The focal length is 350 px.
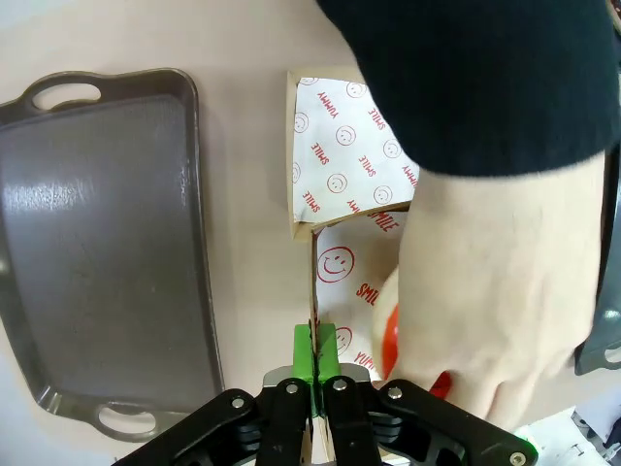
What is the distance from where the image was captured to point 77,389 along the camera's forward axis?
355 mm

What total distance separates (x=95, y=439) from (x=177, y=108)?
46.0 cm

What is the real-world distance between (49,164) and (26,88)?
0.084 metres

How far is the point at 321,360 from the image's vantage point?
0.122 m

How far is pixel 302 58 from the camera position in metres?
0.283

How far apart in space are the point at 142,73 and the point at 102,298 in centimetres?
22.9

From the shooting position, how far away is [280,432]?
0.084 m

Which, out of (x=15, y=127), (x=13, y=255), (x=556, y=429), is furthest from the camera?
(x=556, y=429)

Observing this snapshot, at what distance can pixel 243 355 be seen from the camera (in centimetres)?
35.5

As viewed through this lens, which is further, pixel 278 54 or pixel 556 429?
pixel 556 429

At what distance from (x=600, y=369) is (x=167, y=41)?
77.2 cm

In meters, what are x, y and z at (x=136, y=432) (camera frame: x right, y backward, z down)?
(-0.226, -0.369, 0.253)

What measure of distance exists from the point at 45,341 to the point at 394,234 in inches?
16.78

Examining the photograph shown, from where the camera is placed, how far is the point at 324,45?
28.1cm

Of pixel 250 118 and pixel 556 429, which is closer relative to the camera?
pixel 250 118

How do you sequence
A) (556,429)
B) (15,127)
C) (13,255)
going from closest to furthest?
(15,127) → (13,255) → (556,429)

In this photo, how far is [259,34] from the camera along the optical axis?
0.275 m

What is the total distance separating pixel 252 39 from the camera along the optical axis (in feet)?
0.903

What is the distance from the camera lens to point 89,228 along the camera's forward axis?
304 mm

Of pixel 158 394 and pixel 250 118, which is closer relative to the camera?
pixel 250 118

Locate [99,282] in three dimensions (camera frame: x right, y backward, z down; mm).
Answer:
(-218, -318, 46)

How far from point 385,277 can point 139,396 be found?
1.170ft

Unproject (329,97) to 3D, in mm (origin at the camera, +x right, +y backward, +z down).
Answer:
(17, -293, -124)
